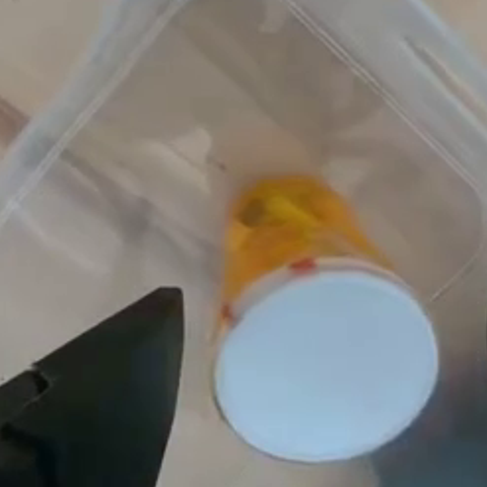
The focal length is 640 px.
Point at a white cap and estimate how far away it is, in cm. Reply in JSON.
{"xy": [324, 375], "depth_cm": 13.1}
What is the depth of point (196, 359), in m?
0.208
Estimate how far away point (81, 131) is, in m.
0.176
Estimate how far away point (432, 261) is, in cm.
20.7
